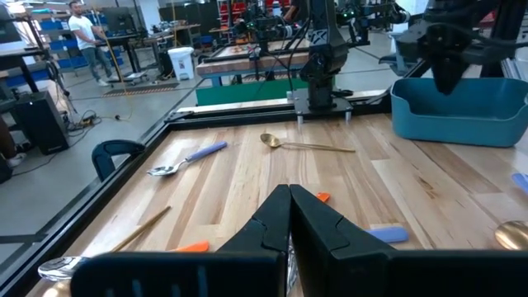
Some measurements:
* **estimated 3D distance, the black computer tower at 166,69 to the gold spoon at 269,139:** 531 cm
